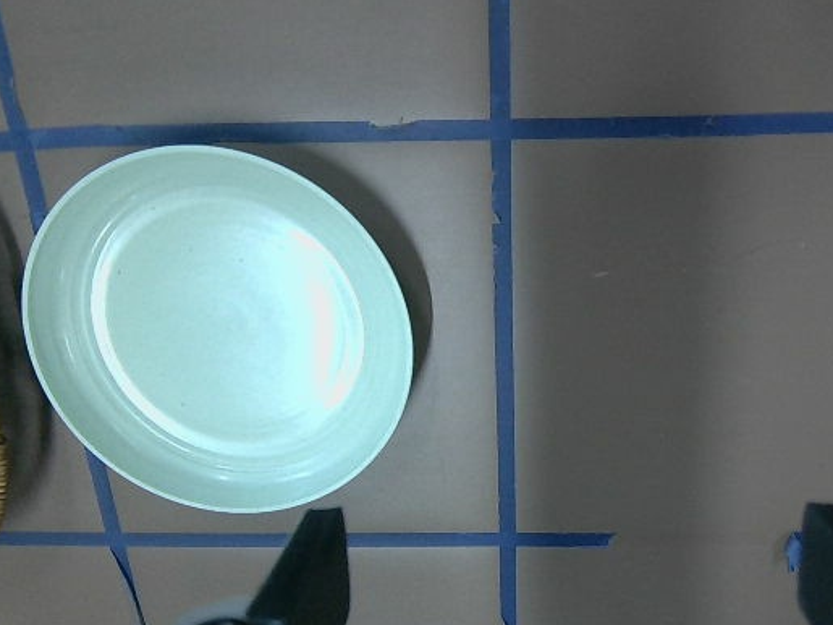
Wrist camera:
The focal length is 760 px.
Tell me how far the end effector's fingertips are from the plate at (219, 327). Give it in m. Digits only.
0.296
